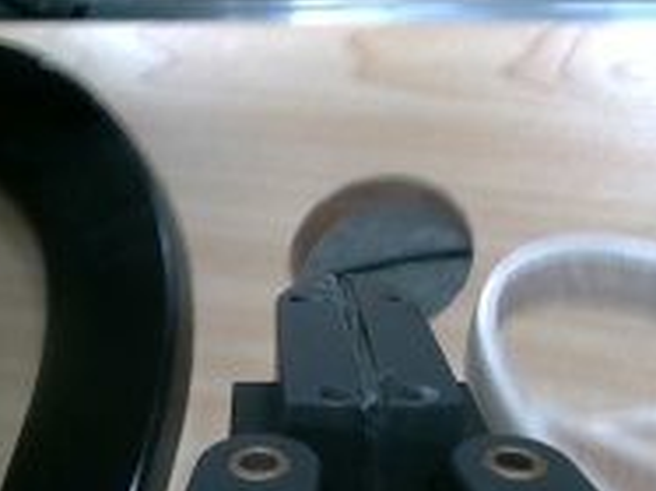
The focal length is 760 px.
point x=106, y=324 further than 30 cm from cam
nope
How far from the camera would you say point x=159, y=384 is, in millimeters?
about 186 mm
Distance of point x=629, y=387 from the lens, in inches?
about 6.9 in
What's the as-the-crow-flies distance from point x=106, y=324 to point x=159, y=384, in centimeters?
about 2.4 cm
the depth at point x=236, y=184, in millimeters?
about 228 mm
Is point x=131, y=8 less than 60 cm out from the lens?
nope
